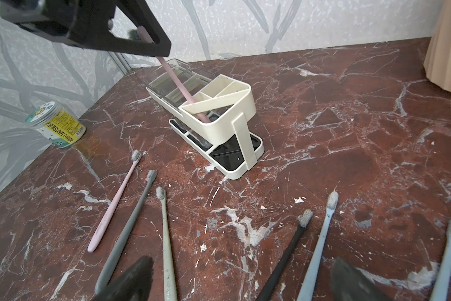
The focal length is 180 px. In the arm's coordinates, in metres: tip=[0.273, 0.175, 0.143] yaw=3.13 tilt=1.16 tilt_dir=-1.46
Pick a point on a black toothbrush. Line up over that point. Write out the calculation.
Black toothbrush: at (281, 264)
Spot straight below the gripper: (272, 292)
Gap right in the image ≈ 0.013 m
Gap up in the image ≈ 0.025 m
Image right, in the arm's axes = (cos(yaw), sin(yaw)) = (cos(3.13), sin(3.13)) = (-1.000, 0.012)
Image up, in the arm's axes = (-sin(yaw), cos(yaw)) = (-0.012, -1.000)
Move = gap right * image right + gap up * image up = 0.013 * (-1.000, 0.012) + 0.025 * (-0.012, -1.000) = (-0.013, -0.025) m
New position = tip + move = (0.273, 0.175) + (-0.013, -0.025) = (0.260, 0.150) m
Length of the move = sqrt((-0.013)^2 + (-0.025)^2) = 0.028 m
Lined up before moving (within 0.02 m)? 0.028 >= 0.02, so no
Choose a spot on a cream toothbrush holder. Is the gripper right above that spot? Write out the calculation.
Cream toothbrush holder: at (239, 111)
Spot straight below the gripper: (272, 292)
Gap right in the image ≈ -0.011 m
Gap up in the image ≈ 0.167 m
Image right, in the arm's axes = (cos(yaw), sin(yaw)) = (cos(3.13), sin(3.13)) = (-1.000, 0.012)
Image up, in the arm's axes = (-sin(yaw), cos(yaw)) = (-0.012, -1.000)
Move = gap right * image right + gap up * image up = -0.011 * (-1.000, 0.012) + 0.167 * (-0.012, -1.000) = (0.009, -0.167) m
New position = tip + move = (0.273, 0.175) + (0.009, -0.167) = (0.282, 0.008) m
Length of the move = sqrt(0.009^2 + (-0.167)^2) = 0.167 m
Lined up (within 0.02 m)? 0.167 >= 0.02, so no
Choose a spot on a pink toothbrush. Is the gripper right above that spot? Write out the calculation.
Pink toothbrush: at (185, 92)
Spot straight below the gripper: (272, 292)
Gap right in the image ≈ -0.077 m
Gap up in the image ≈ 0.192 m
Image right, in the arm's axes = (cos(yaw), sin(yaw)) = (cos(3.13), sin(3.13)) = (-1.000, 0.012)
Image up, in the arm's axes = (-sin(yaw), cos(yaw)) = (-0.012, -1.000)
Move = gap right * image right + gap up * image up = -0.077 * (-1.000, 0.012) + 0.192 * (-0.012, -1.000) = (0.075, -0.193) m
New position = tip + move = (0.273, 0.175) + (0.075, -0.193) = (0.348, -0.018) m
Length of the move = sqrt(0.075^2 + (-0.193)^2) = 0.207 m
Lined up (within 0.02 m)? 0.207 >= 0.02, so no
